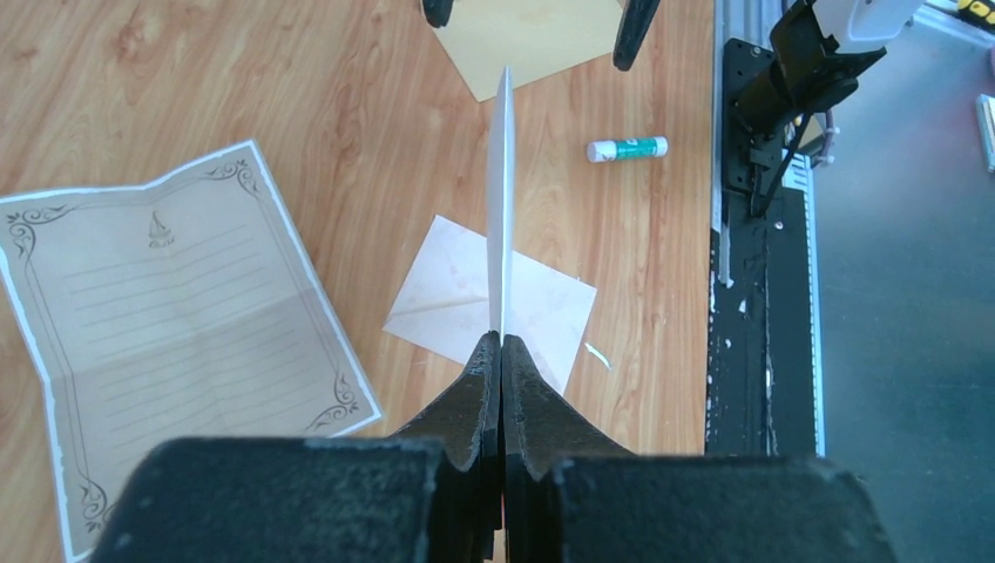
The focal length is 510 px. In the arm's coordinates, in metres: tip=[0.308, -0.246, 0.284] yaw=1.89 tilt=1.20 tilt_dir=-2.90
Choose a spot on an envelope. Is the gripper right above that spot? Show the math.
Envelope: at (440, 311)
Spot straight below the gripper: (432, 406)
Error right in the image ≈ 0.003 m
Error up in the image ≈ 0.077 m
Image right, in the arm's axes = (cos(yaw), sin(yaw)) = (cos(1.89), sin(1.89)) = (-0.314, 0.949)
Image up, in the arm's axes = (-sin(yaw), cos(yaw)) = (-0.949, -0.314)
Move = error right × image right + error up × image up = 0.003 × (-0.314, 0.949) + 0.077 × (-0.949, -0.314) = (-0.074, -0.021) m
Target = tip + move = (0.308, -0.246) + (-0.074, -0.021) = (0.234, -0.267) m
Distance to move = √((-0.074)² + (-0.021)²) = 0.077 m
Lined up (within 0.02 m)? 0.077 ≥ 0.02, so no
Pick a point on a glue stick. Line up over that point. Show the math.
Glue stick: at (644, 147)
Spot straight below the gripper: (432, 406)
Error right in the image ≈ 0.195 m
Error up in the image ≈ 0.255 m
Image right, in the arm's axes = (cos(yaw), sin(yaw)) = (cos(1.89), sin(1.89)) = (-0.314, 0.949)
Image up, in the arm's axes = (-sin(yaw), cos(yaw)) = (-0.949, -0.314)
Move = error right × image right + error up × image up = 0.195 × (-0.314, 0.949) + 0.255 × (-0.949, -0.314) = (-0.303, 0.105) m
Target = tip + move = (0.308, -0.246) + (-0.303, 0.105) = (0.005, -0.141) m
Distance to move = √((-0.303)² + 0.105²) = 0.321 m
Lined up already (within 0.02 m)? 0.321 ≥ 0.02, so no
